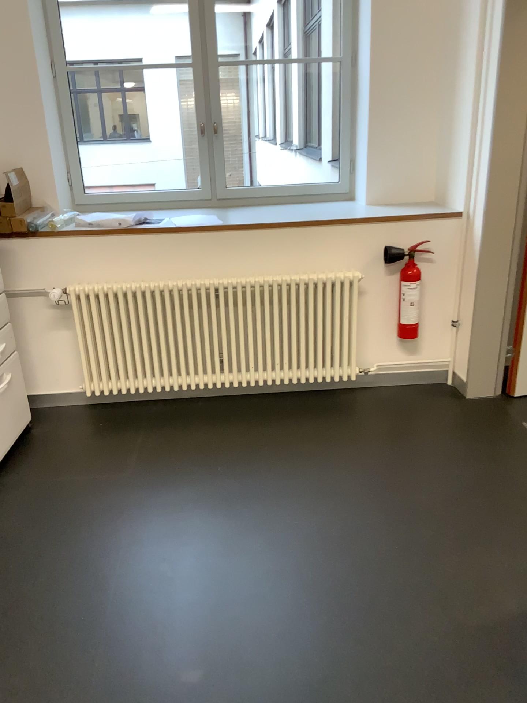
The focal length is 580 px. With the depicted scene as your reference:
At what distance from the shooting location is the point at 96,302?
9.66ft

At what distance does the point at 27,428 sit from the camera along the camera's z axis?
3.03m

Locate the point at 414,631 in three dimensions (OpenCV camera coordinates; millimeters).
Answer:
(457, 865, 1748)

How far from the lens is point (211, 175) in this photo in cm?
360

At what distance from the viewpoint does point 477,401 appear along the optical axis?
10.3 ft

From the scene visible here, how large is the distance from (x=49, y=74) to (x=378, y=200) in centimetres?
202

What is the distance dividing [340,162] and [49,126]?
170cm

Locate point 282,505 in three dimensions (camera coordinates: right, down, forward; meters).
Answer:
(0.08, 0.65, 2.35)

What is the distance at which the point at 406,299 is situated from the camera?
3.17m

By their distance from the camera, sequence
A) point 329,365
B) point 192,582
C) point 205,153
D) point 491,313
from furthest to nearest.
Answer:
1. point 205,153
2. point 329,365
3. point 491,313
4. point 192,582

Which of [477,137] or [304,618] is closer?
[304,618]

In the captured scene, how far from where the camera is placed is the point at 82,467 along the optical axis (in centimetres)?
265

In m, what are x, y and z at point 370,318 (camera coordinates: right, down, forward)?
(0.60, -0.14, 3.22)

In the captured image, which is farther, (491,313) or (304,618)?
(491,313)

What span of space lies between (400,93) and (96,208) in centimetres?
192

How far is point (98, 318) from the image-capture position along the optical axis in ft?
9.76

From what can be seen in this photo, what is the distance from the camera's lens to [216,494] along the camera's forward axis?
7.99 feet

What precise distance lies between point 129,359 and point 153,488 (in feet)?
2.70

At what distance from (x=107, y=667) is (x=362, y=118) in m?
2.90

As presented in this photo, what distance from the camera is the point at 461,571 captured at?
197 centimetres

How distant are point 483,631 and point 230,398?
1823mm

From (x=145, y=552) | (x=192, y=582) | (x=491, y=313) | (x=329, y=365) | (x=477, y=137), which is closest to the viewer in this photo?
(x=192, y=582)
